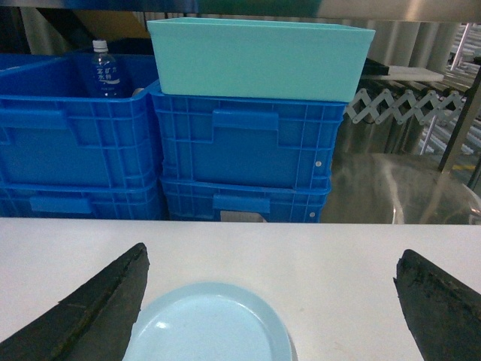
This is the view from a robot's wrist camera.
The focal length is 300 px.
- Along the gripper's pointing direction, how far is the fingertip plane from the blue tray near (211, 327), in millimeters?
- 144 mm ahead.
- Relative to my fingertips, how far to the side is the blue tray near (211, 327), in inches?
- Something like 2.0 in left.
